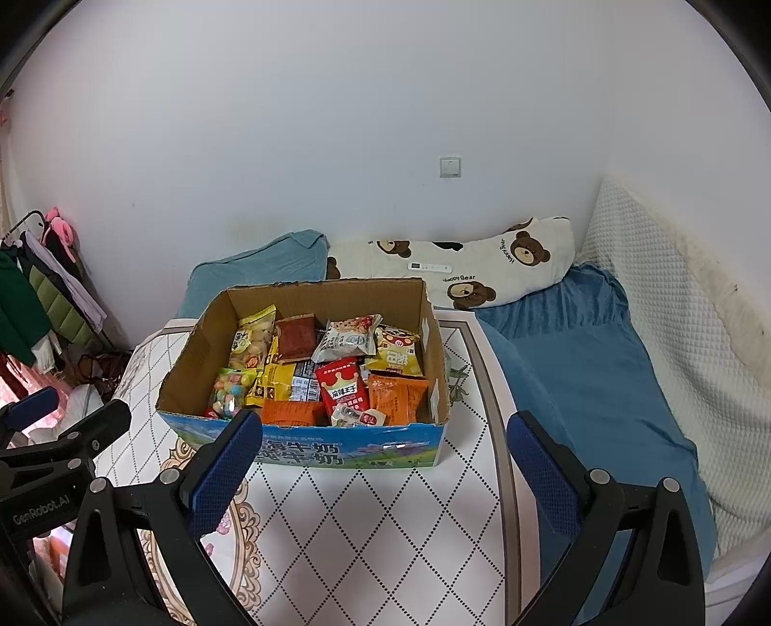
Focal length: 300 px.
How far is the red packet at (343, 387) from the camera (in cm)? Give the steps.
Real span ≈ 5.9 cm
Endpoints: (321, 394), (363, 381)
Apparent span = √((363 − 321)² + (394 − 381)²) = 44 px
Distance = focal length × real span ÷ apparent span = 300 × 5.9 ÷ 44 = 40.2 cm
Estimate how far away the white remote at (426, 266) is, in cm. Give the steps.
Real span ≈ 17.1 cm
Endpoints: (408, 265), (451, 269)
Apparent span = √((451 − 408)² + (269 − 265)²) = 43 px
Distance = focal length × real span ÷ apparent span = 300 × 17.1 ÷ 43 = 119.3 cm
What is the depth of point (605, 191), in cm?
92.8
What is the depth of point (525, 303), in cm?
100.1
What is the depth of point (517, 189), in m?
1.052
